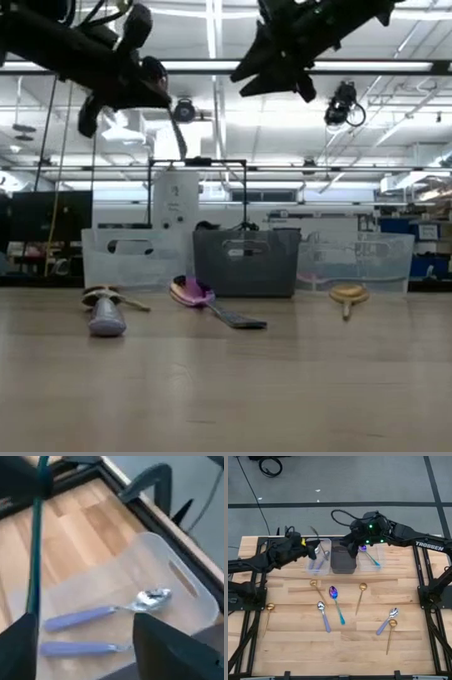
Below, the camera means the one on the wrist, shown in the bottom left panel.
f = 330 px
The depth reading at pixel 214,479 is 184 cm.
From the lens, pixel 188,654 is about 8 cm away.
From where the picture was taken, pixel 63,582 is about 47 cm away.
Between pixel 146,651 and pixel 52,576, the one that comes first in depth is pixel 146,651.
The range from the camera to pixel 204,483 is 183 cm.
